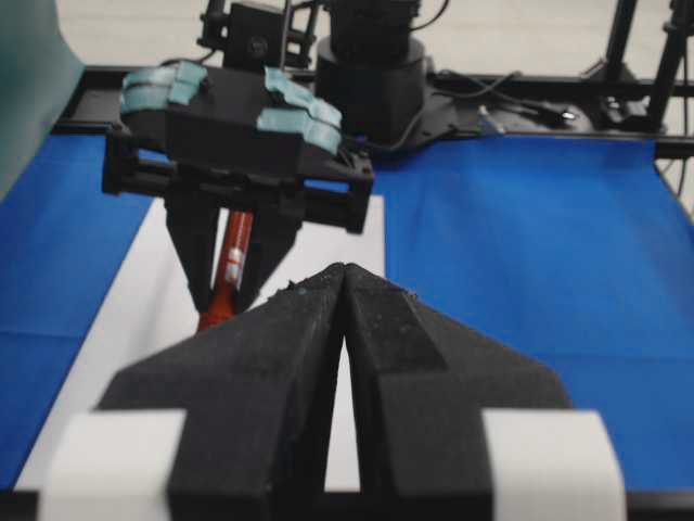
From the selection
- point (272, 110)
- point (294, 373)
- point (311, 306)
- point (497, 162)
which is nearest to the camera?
point (294, 373)

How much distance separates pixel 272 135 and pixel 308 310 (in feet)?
0.785

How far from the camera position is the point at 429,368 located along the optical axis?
2.50 inches

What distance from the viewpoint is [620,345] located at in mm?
489

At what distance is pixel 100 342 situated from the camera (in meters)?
0.482

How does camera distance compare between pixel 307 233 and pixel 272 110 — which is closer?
pixel 272 110

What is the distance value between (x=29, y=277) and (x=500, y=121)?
0.514 metres

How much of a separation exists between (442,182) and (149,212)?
0.278 m

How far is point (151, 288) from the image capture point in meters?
0.532

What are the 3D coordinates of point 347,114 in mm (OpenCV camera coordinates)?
(14, -146, 714)

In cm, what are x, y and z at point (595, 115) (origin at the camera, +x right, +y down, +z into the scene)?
(30.0, -16.1, 78.9)

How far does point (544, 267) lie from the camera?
1.849 feet

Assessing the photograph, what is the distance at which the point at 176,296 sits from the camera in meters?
0.523

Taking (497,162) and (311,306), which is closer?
(311,306)

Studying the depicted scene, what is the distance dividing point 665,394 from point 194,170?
0.332 metres

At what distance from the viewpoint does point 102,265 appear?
557mm

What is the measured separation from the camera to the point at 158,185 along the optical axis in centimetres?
38.6

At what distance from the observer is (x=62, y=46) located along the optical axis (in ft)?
2.638

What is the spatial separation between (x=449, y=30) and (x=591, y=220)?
7.846 ft

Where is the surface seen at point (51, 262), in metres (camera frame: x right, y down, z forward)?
(-0.230, 0.005, 0.561)

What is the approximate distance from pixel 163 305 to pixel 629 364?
1.100 ft

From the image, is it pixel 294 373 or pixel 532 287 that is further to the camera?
pixel 532 287

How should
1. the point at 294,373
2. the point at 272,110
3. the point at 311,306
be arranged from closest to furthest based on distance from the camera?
the point at 294,373
the point at 311,306
the point at 272,110
